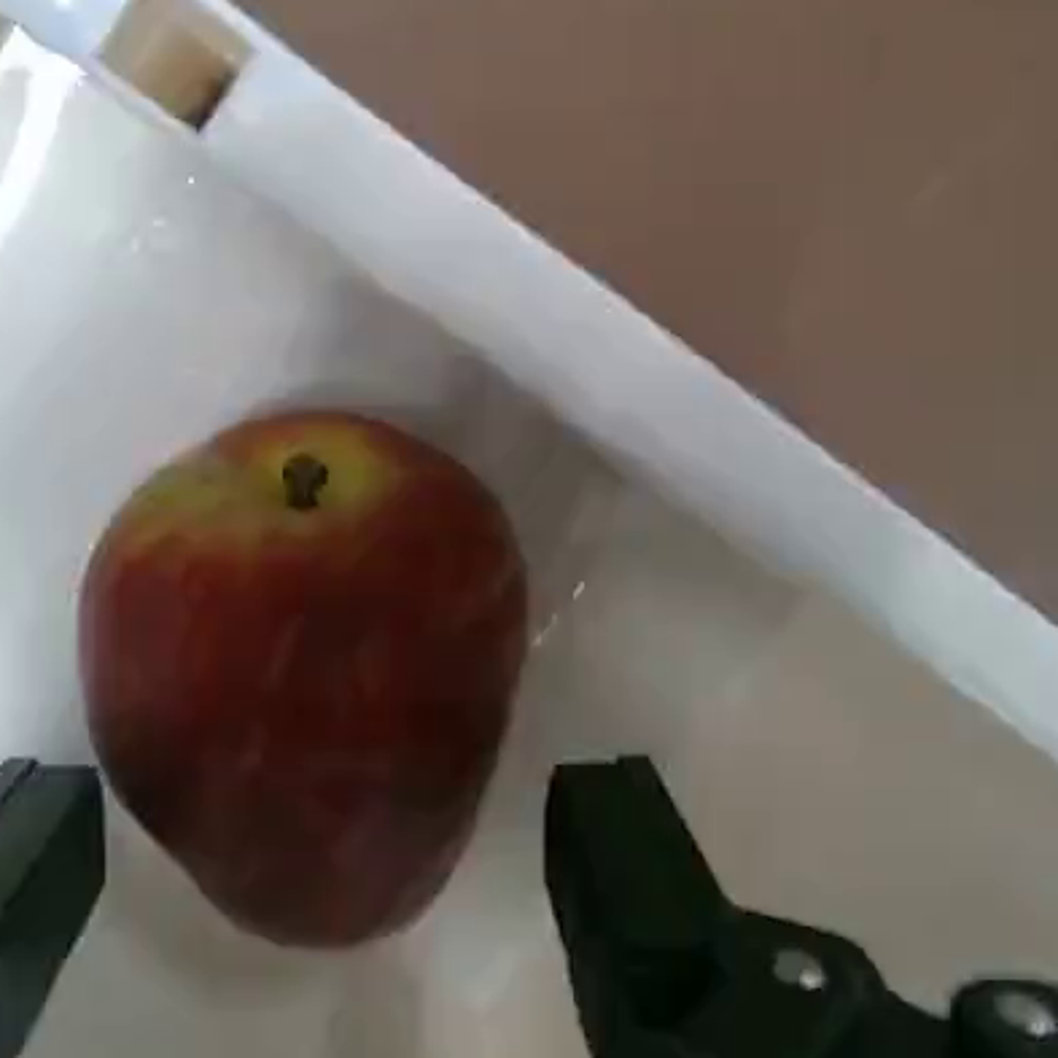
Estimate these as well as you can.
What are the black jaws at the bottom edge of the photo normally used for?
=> They are used for grasping and picking up objects.
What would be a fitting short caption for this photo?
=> Red apple between gripper fingers
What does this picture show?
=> A dark-red apple with a yellowish top rests on a shiny white surface beside a raised white edge, with black gripper fingers on either side and a brown surface beyond.
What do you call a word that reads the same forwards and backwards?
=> A palindrome
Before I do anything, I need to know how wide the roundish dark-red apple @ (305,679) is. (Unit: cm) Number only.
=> 6.8
